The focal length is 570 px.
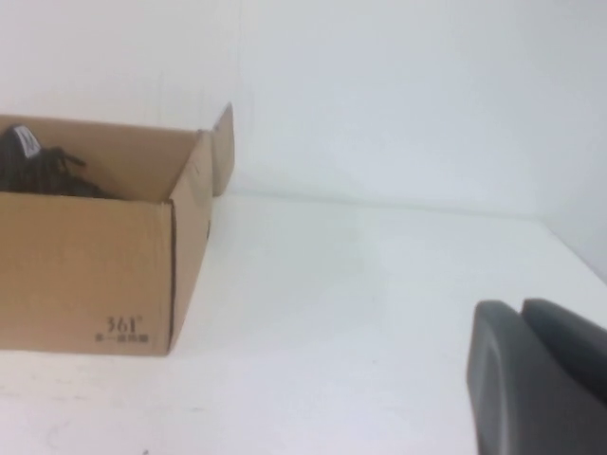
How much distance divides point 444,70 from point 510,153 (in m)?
0.127

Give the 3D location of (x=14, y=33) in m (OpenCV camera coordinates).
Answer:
(-0.291, -0.208, 0.596)

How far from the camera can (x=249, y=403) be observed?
343mm

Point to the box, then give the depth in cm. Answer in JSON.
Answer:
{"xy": [86, 285], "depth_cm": 34.5}

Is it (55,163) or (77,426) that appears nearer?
(77,426)

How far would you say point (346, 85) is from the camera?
62.6cm

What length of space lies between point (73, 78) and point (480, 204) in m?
0.482

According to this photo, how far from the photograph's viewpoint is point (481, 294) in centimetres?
51.6

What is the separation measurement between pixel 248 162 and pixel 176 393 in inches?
14.27

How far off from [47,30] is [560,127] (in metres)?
0.566

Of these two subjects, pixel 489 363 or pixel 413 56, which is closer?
pixel 489 363

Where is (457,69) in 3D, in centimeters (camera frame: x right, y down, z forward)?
(17.6, -17.8, 62.3)

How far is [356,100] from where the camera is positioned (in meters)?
0.633

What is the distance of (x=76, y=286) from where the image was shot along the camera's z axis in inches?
13.56

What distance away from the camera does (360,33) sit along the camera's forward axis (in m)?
0.604

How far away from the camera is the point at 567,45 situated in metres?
0.617

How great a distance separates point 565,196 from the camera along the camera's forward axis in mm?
685

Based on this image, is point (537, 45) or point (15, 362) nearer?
point (15, 362)

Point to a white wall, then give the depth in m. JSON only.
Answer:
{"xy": [398, 85], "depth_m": 0.628}
